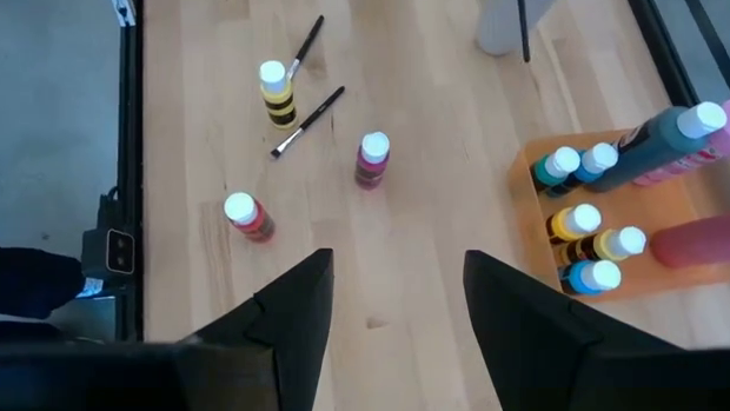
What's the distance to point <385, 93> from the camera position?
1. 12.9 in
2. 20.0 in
2.
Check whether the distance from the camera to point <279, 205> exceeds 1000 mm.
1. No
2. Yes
1.
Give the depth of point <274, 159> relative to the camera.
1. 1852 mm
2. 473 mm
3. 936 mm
2.
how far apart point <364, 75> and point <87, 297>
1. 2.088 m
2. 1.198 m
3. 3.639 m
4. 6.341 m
2.
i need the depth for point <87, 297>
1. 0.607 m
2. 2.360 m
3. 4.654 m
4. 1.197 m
4.
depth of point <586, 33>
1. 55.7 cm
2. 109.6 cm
1.
